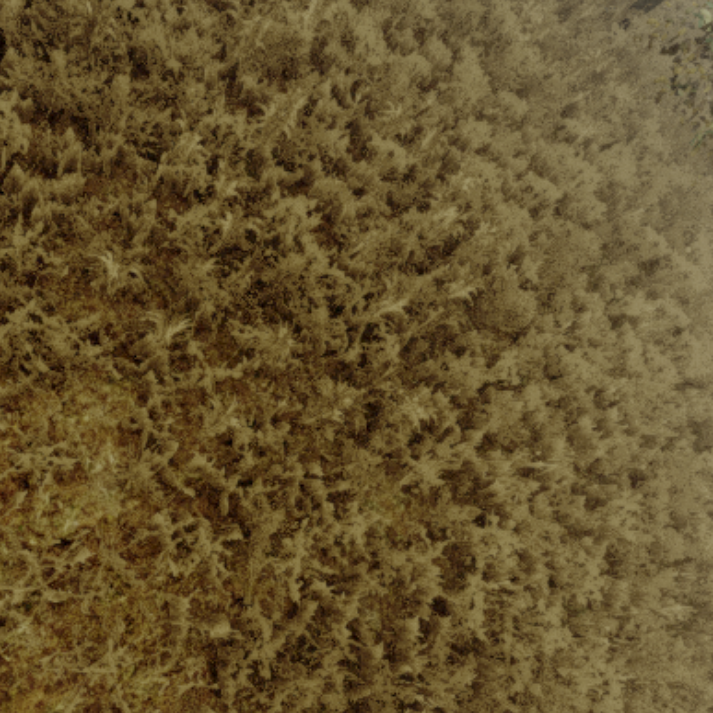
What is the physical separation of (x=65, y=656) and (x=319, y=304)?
3.48 m

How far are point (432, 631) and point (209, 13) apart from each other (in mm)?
6464

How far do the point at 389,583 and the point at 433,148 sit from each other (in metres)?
4.61

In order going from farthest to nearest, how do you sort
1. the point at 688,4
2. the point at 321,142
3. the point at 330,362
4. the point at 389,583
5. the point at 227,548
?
the point at 688,4
the point at 321,142
the point at 330,362
the point at 389,583
the point at 227,548

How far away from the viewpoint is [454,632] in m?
5.47

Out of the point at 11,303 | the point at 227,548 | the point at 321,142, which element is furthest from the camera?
the point at 321,142

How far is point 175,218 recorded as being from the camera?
5477 mm

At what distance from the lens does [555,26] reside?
9.14 m

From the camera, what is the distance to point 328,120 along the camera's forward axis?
6409 millimetres

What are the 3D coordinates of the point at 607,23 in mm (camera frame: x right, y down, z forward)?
(4172, -5557, 10002)

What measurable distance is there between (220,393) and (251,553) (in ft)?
4.56

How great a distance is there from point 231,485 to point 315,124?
3.70m

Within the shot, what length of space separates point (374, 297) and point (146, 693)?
386 cm

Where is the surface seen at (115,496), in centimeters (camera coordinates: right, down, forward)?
(-188, 109, 452)

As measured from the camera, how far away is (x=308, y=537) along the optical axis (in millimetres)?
4737

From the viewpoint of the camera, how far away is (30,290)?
175 inches

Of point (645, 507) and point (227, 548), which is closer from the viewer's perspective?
point (227, 548)

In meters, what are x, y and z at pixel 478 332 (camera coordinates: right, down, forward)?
(1.41, -0.27, 6.89)

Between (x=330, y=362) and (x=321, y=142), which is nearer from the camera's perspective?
(x=330, y=362)

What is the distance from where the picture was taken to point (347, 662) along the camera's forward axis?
5008mm

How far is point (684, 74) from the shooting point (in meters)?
7.43

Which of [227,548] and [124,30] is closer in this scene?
[227,548]

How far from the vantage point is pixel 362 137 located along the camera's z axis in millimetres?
6500
